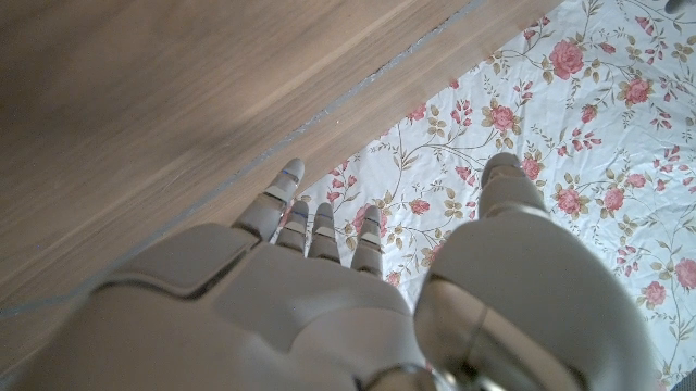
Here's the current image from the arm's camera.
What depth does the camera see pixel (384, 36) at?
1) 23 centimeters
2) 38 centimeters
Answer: 1
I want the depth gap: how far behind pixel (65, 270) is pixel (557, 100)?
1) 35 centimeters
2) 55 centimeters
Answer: 1
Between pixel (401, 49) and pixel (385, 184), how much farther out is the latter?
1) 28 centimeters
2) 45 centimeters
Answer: 1
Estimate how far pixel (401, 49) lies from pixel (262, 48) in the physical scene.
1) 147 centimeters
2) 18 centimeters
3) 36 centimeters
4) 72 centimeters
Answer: 2
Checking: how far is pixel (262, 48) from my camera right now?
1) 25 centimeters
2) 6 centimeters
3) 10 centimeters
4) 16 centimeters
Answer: 4
